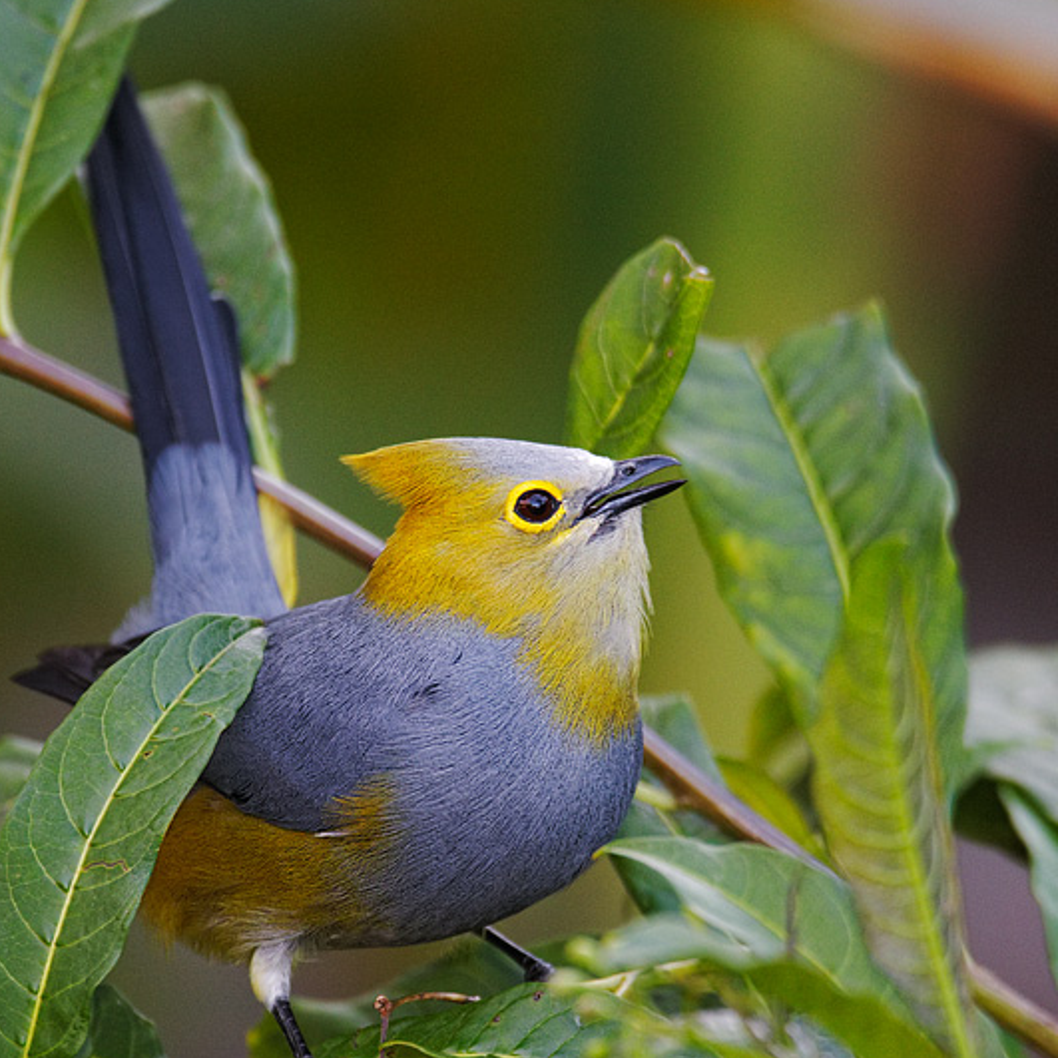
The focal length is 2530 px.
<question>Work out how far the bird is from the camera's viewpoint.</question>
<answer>17.5 in</answer>
